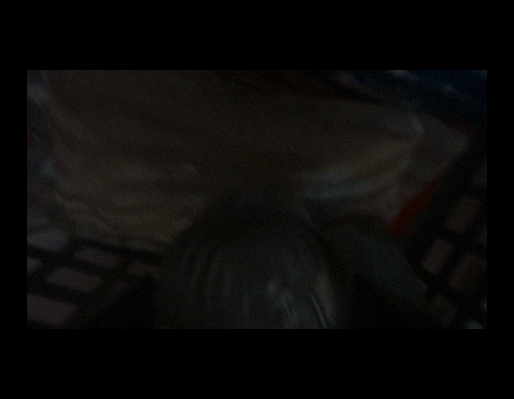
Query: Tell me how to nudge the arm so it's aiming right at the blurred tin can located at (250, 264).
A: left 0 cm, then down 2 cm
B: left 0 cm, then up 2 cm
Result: B: left 0 cm, then up 2 cm
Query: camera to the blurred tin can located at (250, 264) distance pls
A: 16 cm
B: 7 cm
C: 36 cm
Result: B: 7 cm
